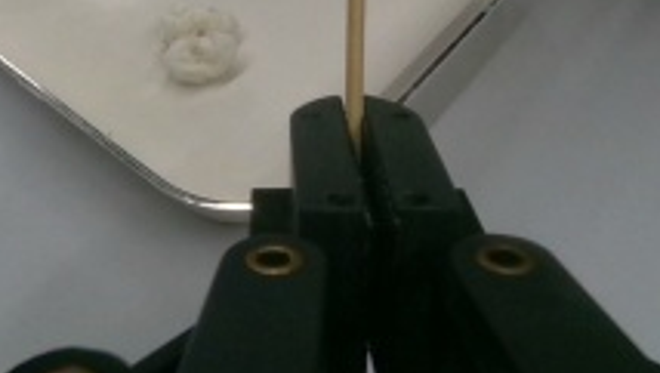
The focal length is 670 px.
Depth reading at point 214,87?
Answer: About 191 millimeters
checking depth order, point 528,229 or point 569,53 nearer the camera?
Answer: Point 528,229
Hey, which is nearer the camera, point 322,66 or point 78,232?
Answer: Point 78,232
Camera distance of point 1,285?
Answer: About 154 millimeters
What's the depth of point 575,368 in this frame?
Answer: About 59 millimeters
